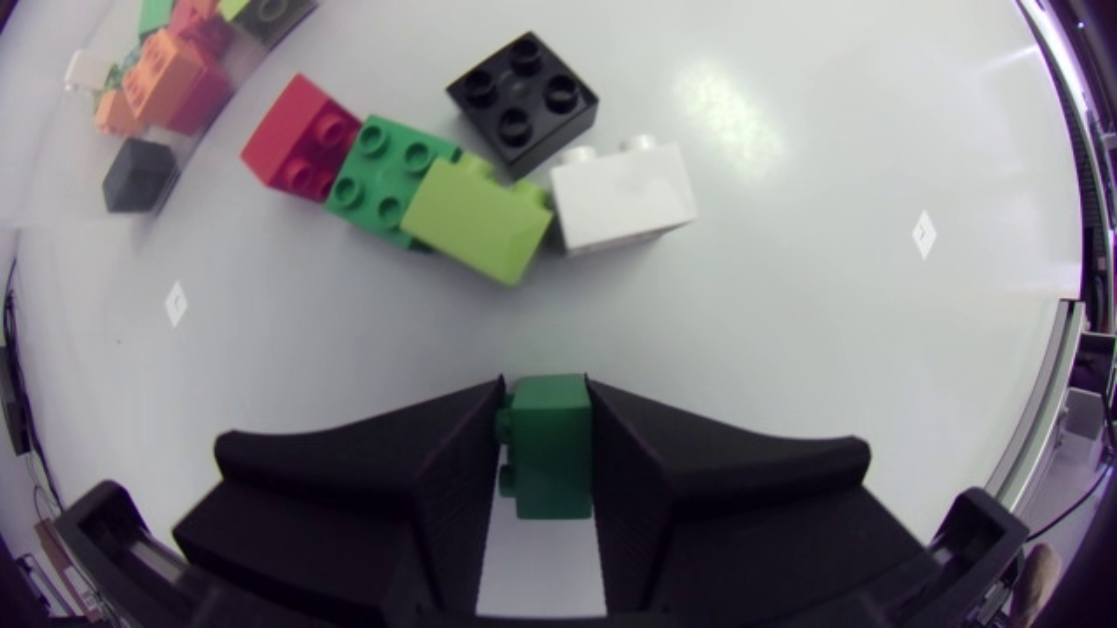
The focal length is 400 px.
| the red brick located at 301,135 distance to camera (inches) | 3.6 |
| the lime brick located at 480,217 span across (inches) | 0.8 |
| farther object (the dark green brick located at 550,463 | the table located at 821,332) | table |
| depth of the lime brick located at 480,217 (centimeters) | 8.8 |
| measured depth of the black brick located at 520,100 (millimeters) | 102 |
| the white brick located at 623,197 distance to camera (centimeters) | 8.7 |
